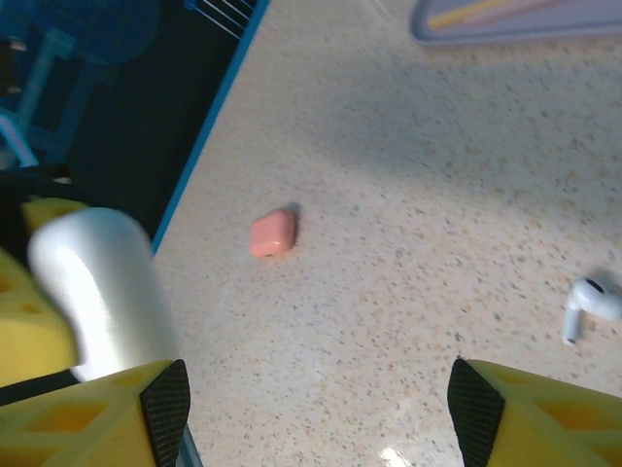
[request] In this image, how far are the gripper's fingertips from the white earbud at column 590, row 297?
[reply] The straight-line distance between the gripper tips and the white earbud at column 590, row 297 is 15.0 cm.
